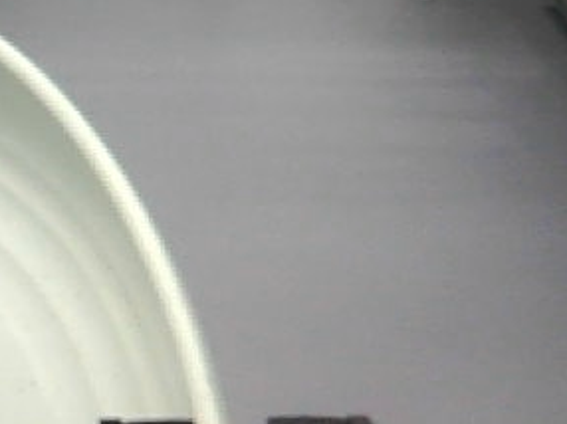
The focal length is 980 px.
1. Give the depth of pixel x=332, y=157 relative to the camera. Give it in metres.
2.327 m
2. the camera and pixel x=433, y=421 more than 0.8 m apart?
Yep
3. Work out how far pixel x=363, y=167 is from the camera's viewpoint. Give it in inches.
89.6 in
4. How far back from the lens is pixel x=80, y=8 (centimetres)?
325.4 cm
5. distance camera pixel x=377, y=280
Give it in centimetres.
190.7 cm
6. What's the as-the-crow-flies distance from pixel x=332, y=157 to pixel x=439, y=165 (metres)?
0.249 m
